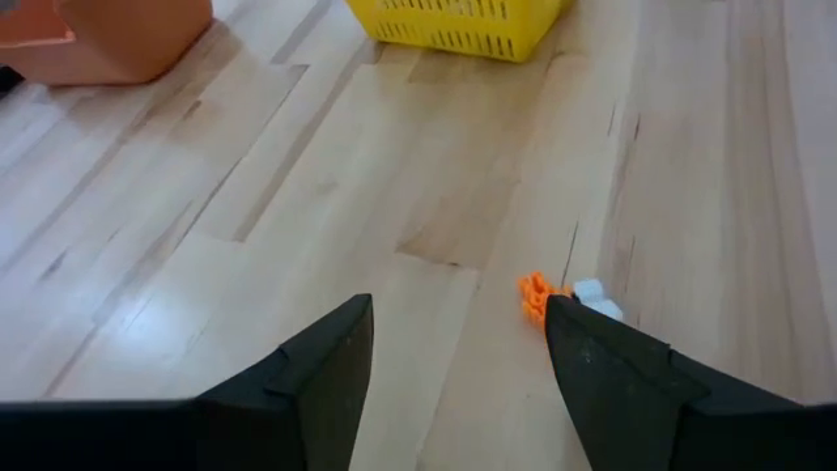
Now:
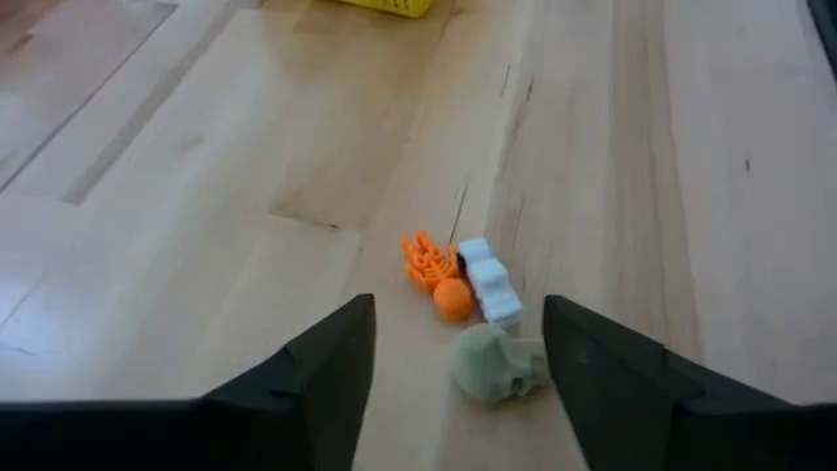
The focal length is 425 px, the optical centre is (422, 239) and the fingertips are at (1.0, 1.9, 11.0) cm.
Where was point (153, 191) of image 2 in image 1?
[299, 231]
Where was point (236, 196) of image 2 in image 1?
[366, 236]
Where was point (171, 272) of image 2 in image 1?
[315, 304]
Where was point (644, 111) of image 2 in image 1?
[764, 143]
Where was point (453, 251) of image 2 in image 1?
[567, 291]
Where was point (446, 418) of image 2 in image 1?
[562, 454]
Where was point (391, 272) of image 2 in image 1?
[509, 310]
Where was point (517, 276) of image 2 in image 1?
[631, 317]
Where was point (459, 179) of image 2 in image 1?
[570, 220]
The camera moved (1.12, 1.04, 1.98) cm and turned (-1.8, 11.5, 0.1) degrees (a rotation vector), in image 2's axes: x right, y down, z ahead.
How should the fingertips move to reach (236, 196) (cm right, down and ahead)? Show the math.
Match in image 1: (366, 236)
Lens distortion: small
Corrected for the turn = (366, 236) rotated by (1.8, -11.5, -0.1) degrees = (276, 222)
Disparity in x = 276 - 236 = 40 px
Pixels from centre = 276 - 422 = -146 px
Depth = (focal length · move right - pixels from centre · move ahead) / disparity = (425 · 1.12 - (-146) · 1.98) / 40 = (476 - (-289.08)) / 40 = 765.08 / 40 = 19.1 cm
Right of the camera = (x - centre x) · depth / focal length = (236 - 422) · 19.1 / 425 = -8.4 cm
Down from the camera = (y - centre y) · depth / focal length = (196 - 239) · 19.1 / 425 = -1.9 cm
Offset = (right, down, depth) - fingertips = (-8.4, -1.9, 19.1) - (1.0, 1.9, 11.0) = (-9.4, -3.8, 8.1) cm
Is that point where the fingertips would close? no
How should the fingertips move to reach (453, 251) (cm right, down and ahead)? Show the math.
Match in image 1: (567, 291)
Lens distortion: small
Corrected for the turn = (567, 291) rotated by (1.8, -11.5, -0.1) degrees = (476, 275)
Disparity in y = 275 - 251 = 24 px
Pixels from centre = 275 - 239 = 36 px
Depth = (focal length · move down - pixels from centre · move ahead) / disparity = (425 · 1.04 - 36 · 1.98) / 24 = (442 - 71.28) / 24 = 370.72 / 24 = 15.4 cm
Right of the camera = (x - centre x) · depth / focal length = (453 - 422) · 15.4 / 425 = 1.1 cm
Down from the camera = (y - centre y) · depth / focal length = (251 - 239) · 15.4 / 425 = 0.4 cm
Offset = (right, down, depth) - fingertips = (1.1, 0.4, 15.4) - (1.0, 1.9, 11.0) = (0.1, -1.5, 4.4) cm
Is that point where the fingertips would close? no
